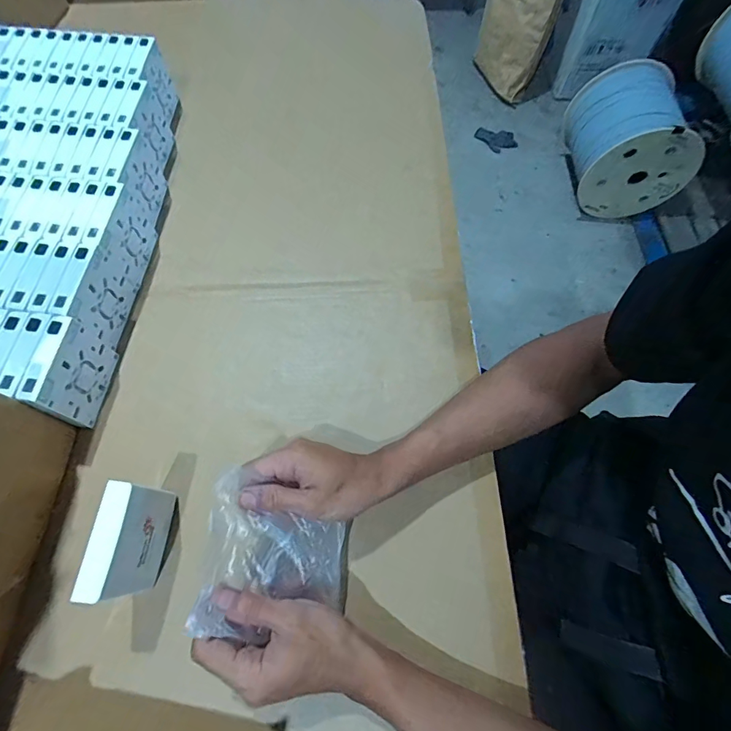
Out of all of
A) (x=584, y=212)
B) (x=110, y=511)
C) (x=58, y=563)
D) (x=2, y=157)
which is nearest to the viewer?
(x=110, y=511)

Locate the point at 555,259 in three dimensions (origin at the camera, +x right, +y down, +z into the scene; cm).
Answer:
(65.4, -36.5, 143.6)

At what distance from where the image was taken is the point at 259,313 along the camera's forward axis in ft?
1.66

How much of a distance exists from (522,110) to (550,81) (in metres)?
0.16

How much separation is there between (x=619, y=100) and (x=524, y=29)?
0.48m

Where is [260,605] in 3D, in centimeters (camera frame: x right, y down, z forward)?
(-7.8, 17.9, 31.1)

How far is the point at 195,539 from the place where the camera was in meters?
0.40

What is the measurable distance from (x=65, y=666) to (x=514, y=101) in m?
2.08

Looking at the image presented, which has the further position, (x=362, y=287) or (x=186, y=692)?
(x=362, y=287)

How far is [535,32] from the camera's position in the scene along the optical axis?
1.51 m

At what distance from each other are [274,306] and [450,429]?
10.36 inches

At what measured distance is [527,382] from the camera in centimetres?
39.4

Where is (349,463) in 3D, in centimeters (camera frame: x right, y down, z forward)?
(-1.4, 8.4, 35.8)

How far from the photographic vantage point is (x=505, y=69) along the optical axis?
1.61 meters

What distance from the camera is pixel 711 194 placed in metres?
1.35

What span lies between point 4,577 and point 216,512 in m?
0.19

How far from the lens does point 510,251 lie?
145.5 cm

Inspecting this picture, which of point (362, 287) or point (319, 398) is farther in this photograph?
point (362, 287)

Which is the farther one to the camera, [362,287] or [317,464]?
[362,287]

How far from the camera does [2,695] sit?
1.121 ft

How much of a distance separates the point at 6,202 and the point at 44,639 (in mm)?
440

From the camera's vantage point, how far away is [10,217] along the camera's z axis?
0.45 meters

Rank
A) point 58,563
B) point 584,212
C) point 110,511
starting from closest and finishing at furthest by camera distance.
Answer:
1. point 110,511
2. point 58,563
3. point 584,212
